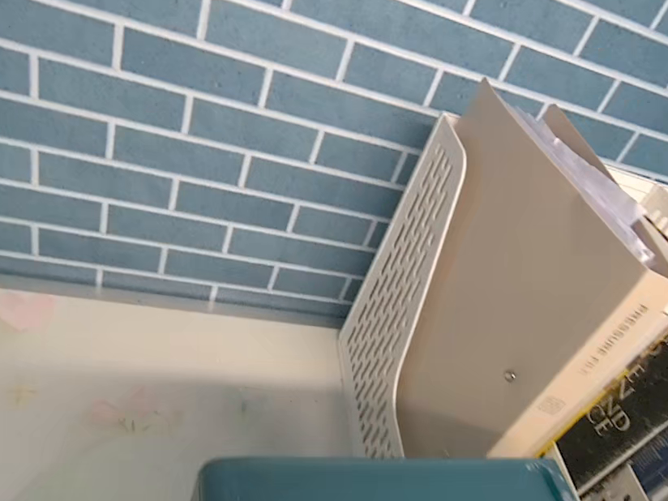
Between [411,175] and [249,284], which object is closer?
[411,175]

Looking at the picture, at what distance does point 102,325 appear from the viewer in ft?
1.77

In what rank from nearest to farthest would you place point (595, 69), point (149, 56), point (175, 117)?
point (149, 56) < point (175, 117) < point (595, 69)

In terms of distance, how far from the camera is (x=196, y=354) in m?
0.55

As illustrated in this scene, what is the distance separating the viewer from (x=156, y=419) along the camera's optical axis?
1.590ft

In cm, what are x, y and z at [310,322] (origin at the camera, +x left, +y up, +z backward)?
(2.7, -8.3, -65.0)

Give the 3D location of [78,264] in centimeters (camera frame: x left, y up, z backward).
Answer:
(27.3, -1.6, -58.4)

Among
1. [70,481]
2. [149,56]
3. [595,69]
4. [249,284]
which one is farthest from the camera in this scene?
[249,284]

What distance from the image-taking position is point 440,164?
471mm

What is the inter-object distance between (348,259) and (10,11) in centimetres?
38.5

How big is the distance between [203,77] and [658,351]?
1.520 ft

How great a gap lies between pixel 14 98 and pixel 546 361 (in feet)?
1.53

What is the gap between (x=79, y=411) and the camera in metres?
0.47

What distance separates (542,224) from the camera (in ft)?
1.17

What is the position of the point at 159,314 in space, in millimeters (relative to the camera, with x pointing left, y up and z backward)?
(185, -66, -578)

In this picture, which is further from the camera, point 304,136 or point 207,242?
point 207,242

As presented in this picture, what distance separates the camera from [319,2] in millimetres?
466

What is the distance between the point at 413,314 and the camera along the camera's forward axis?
46.6 cm

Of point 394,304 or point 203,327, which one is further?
point 203,327

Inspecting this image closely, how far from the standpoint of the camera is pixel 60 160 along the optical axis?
20.24 inches

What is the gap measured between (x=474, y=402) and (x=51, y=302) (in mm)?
416

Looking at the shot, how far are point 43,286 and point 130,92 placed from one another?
0.22 meters

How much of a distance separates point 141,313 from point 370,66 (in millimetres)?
327
